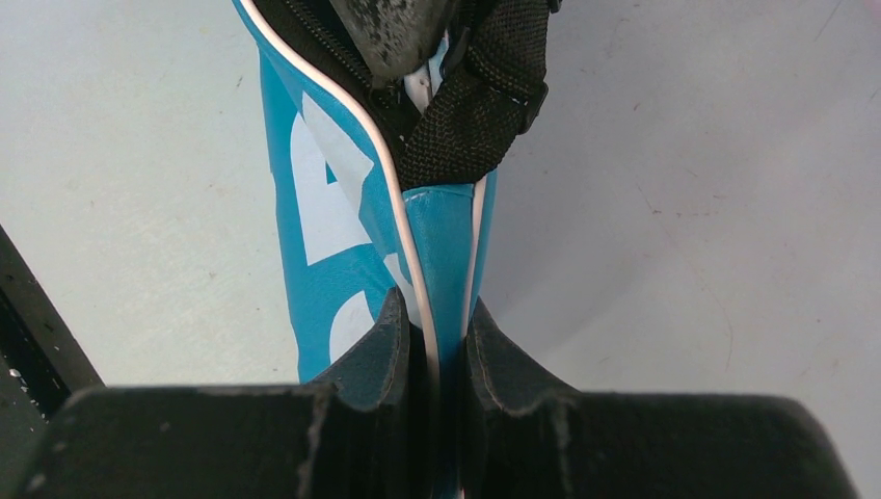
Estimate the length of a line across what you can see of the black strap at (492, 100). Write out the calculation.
Actual span ≈ 2.2 cm
Edges: (445, 79), (532, 119)
Span in the image = sqrt((532 - 445)^2 + (119 - 79)^2) = 96 px
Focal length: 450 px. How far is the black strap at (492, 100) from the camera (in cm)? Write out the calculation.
Depth = focal length * actual span / span in the image = 450 * 2.2 / 96 = 10.3 cm
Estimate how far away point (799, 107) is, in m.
0.395
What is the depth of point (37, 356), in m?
0.276
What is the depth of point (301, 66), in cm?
10.8
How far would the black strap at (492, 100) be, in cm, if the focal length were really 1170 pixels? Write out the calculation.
Depth = focal length * actual span / span in the image = 1170 * 2.2 / 96 = 26.8 cm
